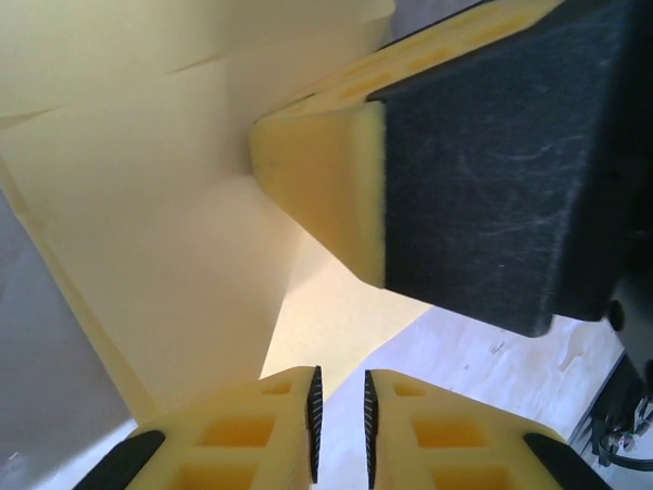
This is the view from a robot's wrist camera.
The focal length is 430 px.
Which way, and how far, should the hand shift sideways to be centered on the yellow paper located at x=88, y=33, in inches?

Left by 1.8 inches.

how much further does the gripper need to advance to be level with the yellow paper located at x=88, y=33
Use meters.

~0.013 meters.

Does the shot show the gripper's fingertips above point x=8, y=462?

Yes.

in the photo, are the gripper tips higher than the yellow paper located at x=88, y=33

No.

